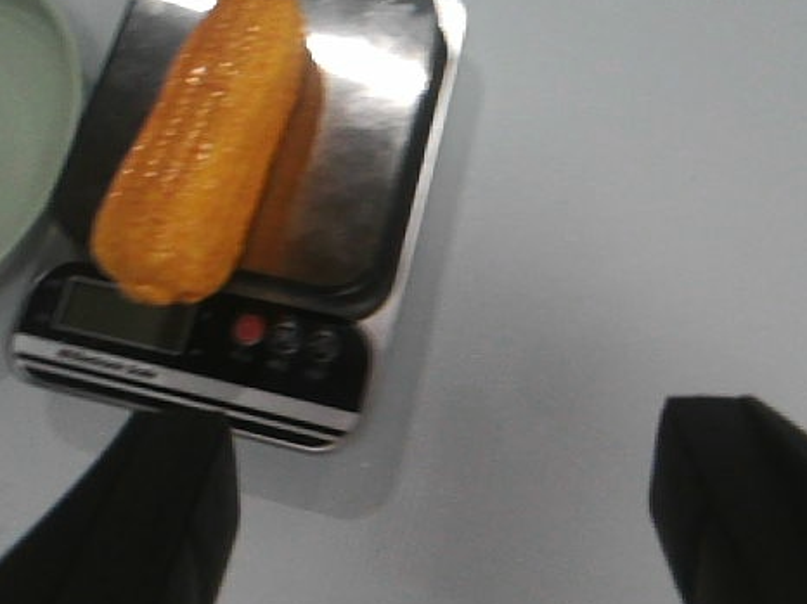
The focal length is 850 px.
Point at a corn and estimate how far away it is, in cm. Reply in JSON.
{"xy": [174, 218], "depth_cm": 28.7}
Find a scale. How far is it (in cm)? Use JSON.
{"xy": [277, 353], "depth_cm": 31.7}
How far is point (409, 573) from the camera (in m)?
0.308
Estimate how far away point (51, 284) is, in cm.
34.1
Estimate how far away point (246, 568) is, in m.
0.317
